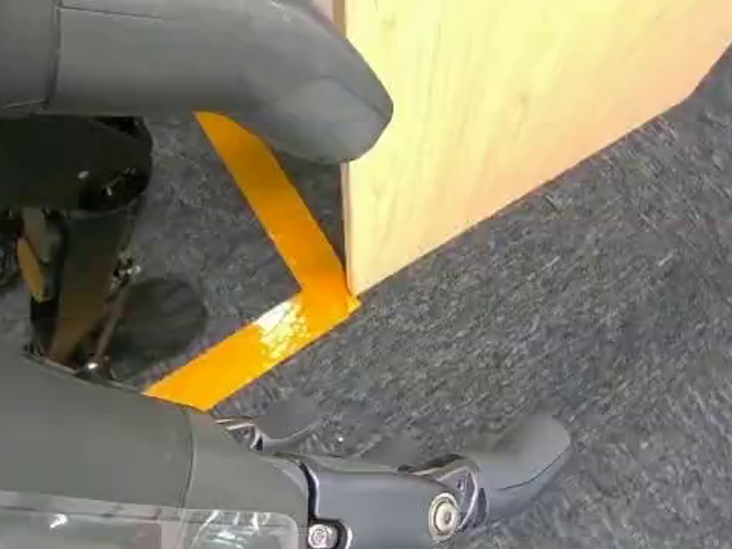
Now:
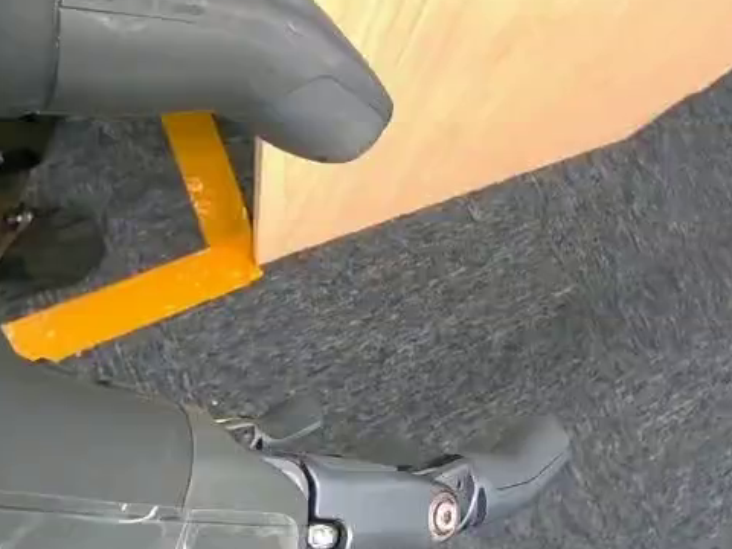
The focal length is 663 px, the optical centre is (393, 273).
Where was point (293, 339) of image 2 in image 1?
[404, 361]
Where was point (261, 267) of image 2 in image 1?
[358, 297]
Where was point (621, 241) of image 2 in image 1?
[712, 197]
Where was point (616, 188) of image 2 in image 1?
[691, 146]
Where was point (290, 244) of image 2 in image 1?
[381, 269]
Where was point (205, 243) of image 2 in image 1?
[298, 285]
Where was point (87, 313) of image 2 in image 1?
[201, 375]
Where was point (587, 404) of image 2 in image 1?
[725, 368]
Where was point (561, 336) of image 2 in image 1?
[677, 303]
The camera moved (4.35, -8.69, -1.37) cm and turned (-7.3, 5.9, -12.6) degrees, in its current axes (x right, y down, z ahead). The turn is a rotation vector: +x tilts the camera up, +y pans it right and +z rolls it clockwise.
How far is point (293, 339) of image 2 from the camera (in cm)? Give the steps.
Match in image 1: (404, 361)
Lens distortion: small
Without the rotation = (404, 361) rotated by (7.3, -5.9, 12.6) degrees = (326, 270)
Parallax in y = 270 − 339 = -69 px
Pixels from centre = 270 − 273 = -3 px
Depth = (focal length × move down − pixels from centre × move ahead) ÷ parallax = (663 × (-8.69) − (-3) × (-1.37)) ÷ (-69) = (-5761.47 − 4.11) ÷ (-69) = -5765.58 ÷ (-69) = 83.6 cm
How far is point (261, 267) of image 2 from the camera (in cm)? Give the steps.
Match in image 1: (358, 297)
Lens distortion: small
Without the rotation = (358, 297) rotated by (7.3, -5.9, 12.6) degrees = (294, 197)
Parallax in y = 197 − 267 = -70 px
Pixels from centre = 197 − 273 = -76 px
Depth = (focal length × move down − pixels from centre × move ahead) ÷ parallax = (663 × (-8.69) − (-76) × (-1.37)) ÷ (-70) = (-5761.47 − 104.12) ÷ (-70) = -5865.59 ÷ (-70) = 83.8 cm
